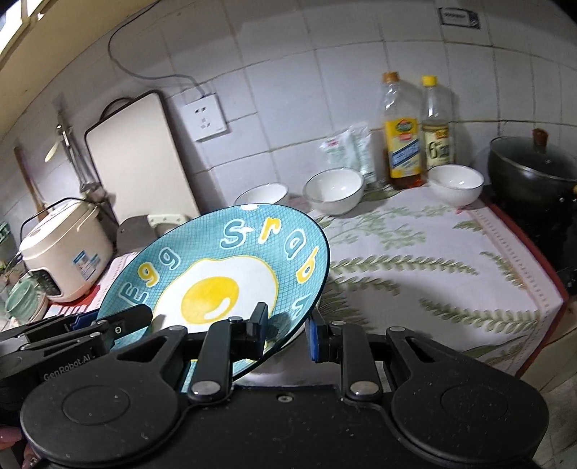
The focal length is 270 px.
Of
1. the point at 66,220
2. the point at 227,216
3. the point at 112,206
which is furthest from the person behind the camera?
the point at 112,206

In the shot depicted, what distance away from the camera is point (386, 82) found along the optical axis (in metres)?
0.438

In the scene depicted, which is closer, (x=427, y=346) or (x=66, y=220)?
(x=427, y=346)

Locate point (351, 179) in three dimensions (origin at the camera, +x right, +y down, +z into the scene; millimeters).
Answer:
(139, -146, 527)

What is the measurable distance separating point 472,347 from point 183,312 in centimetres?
31.6

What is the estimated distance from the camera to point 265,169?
0.612 m

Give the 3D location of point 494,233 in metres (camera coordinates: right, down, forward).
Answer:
(0.372, -0.030, 0.366)

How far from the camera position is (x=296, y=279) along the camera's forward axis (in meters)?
0.177

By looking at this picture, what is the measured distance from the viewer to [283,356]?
0.315 meters

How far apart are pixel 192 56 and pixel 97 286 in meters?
0.605

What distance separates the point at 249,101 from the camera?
51.4cm

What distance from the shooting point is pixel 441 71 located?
0.426 m

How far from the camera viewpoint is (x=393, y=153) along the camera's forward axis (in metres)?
0.507

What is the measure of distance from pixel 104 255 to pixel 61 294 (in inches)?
6.83

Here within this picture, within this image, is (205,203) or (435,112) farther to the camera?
(205,203)

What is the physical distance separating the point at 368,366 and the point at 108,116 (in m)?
0.732

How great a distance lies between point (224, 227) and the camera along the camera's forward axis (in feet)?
0.804

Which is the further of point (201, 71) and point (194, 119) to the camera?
point (194, 119)

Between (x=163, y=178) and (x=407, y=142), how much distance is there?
0.558 m

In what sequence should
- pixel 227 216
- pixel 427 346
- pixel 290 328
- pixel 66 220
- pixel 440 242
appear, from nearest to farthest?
pixel 427 346, pixel 290 328, pixel 227 216, pixel 440 242, pixel 66 220

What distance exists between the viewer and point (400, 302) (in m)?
0.330

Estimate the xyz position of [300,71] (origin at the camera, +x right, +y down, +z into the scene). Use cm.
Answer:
(3.4, -37.0, 47.0)

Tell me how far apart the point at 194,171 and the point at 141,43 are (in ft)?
1.190
